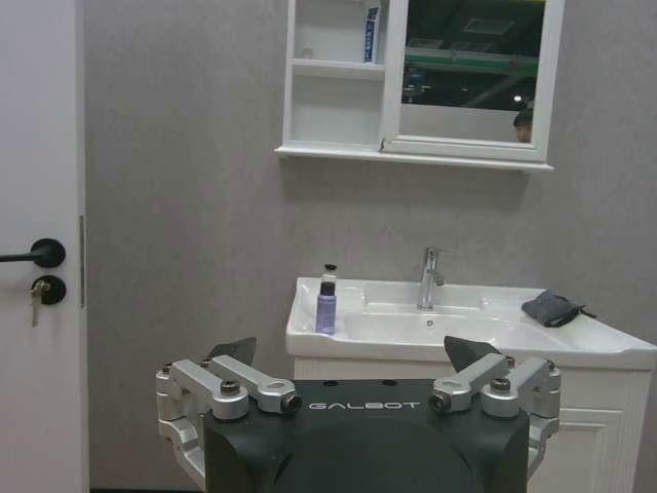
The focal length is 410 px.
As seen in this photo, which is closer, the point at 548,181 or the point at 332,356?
the point at 332,356

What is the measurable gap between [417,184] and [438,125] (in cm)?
17.9

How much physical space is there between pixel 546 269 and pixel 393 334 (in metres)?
0.550

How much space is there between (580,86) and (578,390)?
2.936 ft

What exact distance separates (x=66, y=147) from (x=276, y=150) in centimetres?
52.2

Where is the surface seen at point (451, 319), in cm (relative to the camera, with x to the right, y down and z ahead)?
(34.8, 19.6, 116.3)

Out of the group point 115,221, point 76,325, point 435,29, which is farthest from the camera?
point 115,221

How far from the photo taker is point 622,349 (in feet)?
2.728

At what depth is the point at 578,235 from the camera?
1262 millimetres

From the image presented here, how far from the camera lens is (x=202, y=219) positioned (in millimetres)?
1221

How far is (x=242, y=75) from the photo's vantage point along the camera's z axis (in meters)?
1.172

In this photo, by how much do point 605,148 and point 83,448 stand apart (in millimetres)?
1551

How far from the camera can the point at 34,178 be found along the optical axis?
2.219 ft

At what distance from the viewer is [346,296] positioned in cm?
121.5

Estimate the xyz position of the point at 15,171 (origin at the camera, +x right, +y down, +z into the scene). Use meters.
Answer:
(-0.528, -0.136, 0.673)

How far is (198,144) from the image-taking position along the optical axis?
3.913ft

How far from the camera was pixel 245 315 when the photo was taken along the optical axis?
1.262 metres

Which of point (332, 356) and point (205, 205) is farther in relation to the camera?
point (205, 205)

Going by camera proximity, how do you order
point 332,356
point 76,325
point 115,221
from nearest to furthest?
point 76,325, point 332,356, point 115,221

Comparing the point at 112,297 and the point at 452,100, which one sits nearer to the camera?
the point at 452,100

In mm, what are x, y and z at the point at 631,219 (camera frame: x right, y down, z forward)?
(947, -102, 1259)

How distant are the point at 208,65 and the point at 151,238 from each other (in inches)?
21.23

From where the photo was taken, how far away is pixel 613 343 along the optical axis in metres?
0.928
